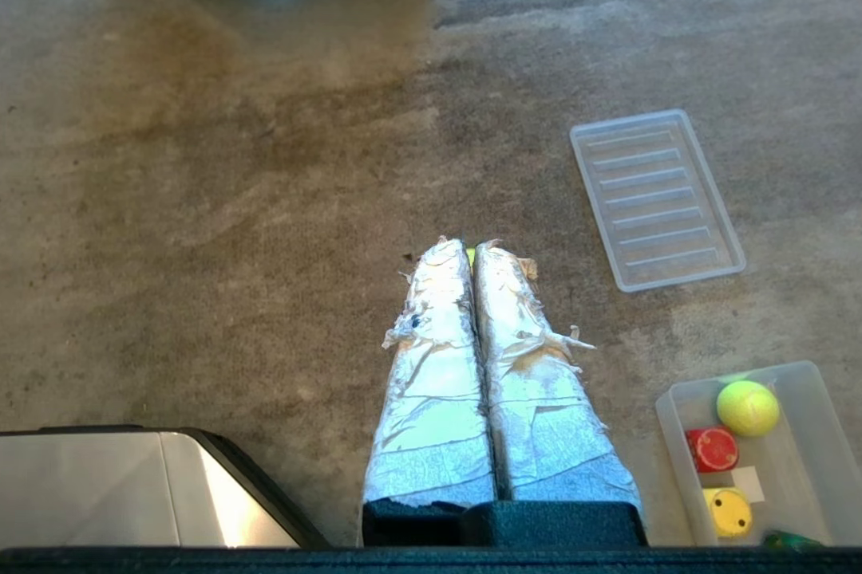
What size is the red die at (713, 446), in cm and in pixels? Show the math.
Actual size: about 5.1 cm
Endpoints: (711, 427), (716, 472)
Size in pixels = sqrt((716 - 711)^2 + (472 - 427)^2) = 45 px
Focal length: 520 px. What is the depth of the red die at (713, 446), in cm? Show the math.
Distance = focal length * actual size / size in pixels = 520 * 5.1 / 45 = 58.9 cm
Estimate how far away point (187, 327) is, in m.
0.74
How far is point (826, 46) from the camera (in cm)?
84.5
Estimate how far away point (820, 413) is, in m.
0.66
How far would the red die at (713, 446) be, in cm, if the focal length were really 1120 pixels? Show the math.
Distance = focal length * actual size / size in pixels = 1120 * 5.1 / 45 = 126.9 cm
